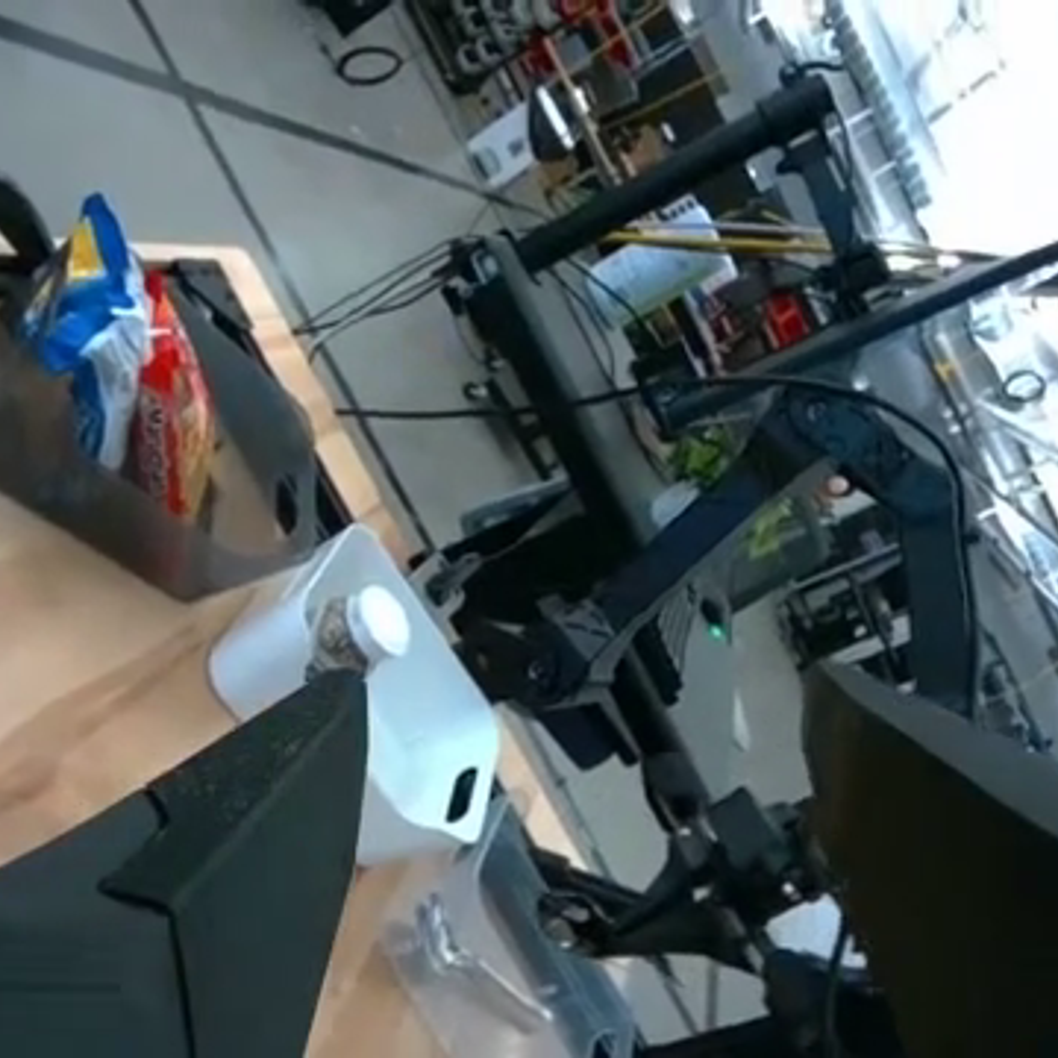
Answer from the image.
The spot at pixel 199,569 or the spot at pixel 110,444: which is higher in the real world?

spot at pixel 110,444

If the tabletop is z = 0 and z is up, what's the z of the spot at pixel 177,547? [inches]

1.3

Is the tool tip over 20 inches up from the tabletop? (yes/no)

no

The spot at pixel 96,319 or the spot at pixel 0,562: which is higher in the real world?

spot at pixel 96,319

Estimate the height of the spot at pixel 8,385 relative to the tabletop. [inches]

1.3

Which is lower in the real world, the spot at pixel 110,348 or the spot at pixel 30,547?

spot at pixel 30,547

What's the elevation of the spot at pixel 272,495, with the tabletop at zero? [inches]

2.0

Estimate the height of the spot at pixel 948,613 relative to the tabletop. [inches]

15.3

